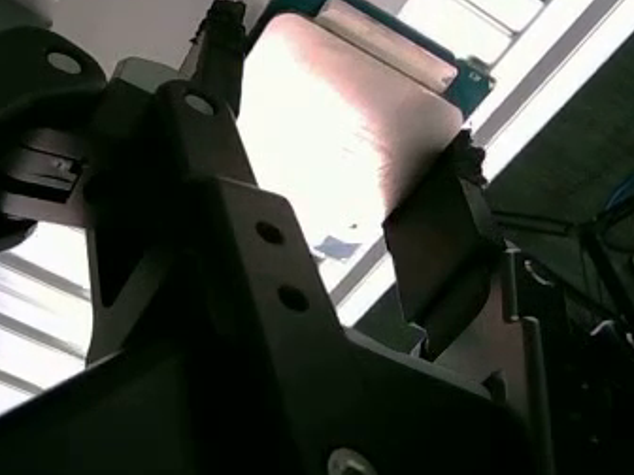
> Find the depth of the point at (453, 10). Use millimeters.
285 millimeters or so.
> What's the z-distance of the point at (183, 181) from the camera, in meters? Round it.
Estimated at 0.09 meters.
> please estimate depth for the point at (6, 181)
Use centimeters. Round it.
Its depth is about 10 centimeters.
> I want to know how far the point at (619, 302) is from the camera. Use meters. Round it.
1.13 meters from the camera.
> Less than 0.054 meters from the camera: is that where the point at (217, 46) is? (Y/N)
N
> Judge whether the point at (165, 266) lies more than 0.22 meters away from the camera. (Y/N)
N
